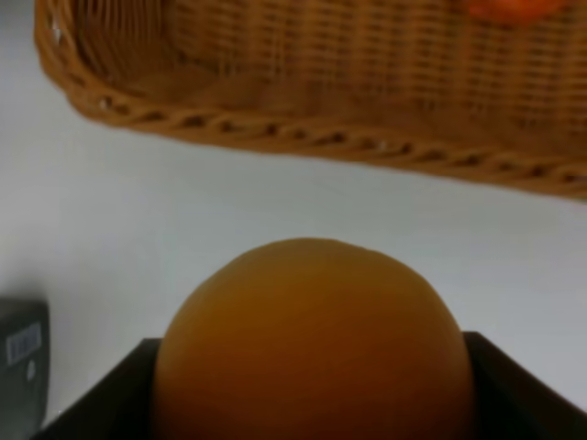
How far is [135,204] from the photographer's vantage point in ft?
0.912

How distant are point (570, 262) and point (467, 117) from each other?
0.101 metres

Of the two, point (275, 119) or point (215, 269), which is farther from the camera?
point (215, 269)

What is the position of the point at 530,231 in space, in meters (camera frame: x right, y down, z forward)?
(0.122, 0.005, 0.294)

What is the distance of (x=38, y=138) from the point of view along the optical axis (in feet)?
0.900

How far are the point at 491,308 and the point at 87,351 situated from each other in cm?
20.6

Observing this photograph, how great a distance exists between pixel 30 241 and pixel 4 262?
16 mm

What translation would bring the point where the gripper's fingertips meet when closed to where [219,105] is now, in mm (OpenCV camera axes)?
(-32, -74, 95)

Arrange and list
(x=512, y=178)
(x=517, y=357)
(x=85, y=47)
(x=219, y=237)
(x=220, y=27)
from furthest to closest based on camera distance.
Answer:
(x=219, y=237) → (x=220, y=27) → (x=512, y=178) → (x=85, y=47) → (x=517, y=357)

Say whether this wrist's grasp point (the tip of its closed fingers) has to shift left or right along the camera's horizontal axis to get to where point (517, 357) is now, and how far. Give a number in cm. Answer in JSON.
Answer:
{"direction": "right", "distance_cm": 3.9}

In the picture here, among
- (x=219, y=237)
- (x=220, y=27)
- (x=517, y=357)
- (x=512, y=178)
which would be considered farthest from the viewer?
(x=219, y=237)

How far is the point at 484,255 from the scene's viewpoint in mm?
292

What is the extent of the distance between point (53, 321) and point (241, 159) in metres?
0.122

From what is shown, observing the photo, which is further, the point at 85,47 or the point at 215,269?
the point at 215,269

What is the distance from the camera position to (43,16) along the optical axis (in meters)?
0.197

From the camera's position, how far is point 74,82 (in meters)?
0.199

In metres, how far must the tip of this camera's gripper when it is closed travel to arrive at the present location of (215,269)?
0.167

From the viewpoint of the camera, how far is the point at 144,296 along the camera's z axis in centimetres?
27.9

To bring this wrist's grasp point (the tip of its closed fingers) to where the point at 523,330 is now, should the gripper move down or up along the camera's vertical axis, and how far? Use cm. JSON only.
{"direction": "down", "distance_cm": 2.7}

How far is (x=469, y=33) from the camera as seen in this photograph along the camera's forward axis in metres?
0.262

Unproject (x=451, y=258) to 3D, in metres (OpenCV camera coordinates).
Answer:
(0.081, 0.020, 0.291)

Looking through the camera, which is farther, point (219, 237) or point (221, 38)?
point (219, 237)

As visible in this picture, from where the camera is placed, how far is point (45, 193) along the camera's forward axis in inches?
10.84

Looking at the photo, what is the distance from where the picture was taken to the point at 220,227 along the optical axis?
0.282 meters

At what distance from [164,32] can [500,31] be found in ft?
0.510

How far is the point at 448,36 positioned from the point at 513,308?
5.59 inches

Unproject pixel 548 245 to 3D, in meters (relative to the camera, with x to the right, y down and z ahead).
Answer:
(0.132, 0.013, 0.295)
